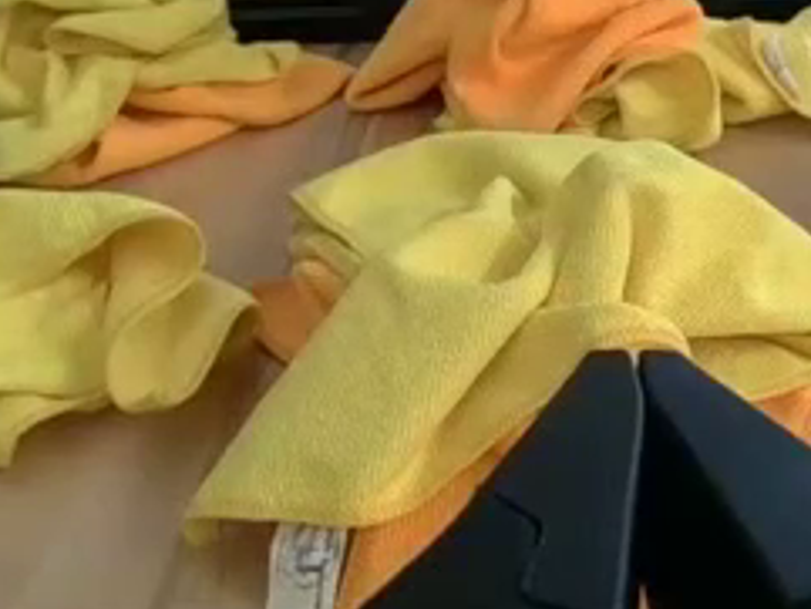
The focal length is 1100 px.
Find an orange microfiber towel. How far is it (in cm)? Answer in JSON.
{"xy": [546, 18], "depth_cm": 54.1}
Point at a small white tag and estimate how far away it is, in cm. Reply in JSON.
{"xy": [307, 550], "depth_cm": 30.3}
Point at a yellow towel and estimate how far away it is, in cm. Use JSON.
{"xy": [18, 307], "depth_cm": 38.9}
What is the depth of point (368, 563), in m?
0.300
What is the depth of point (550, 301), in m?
0.332
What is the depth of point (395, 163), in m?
0.421
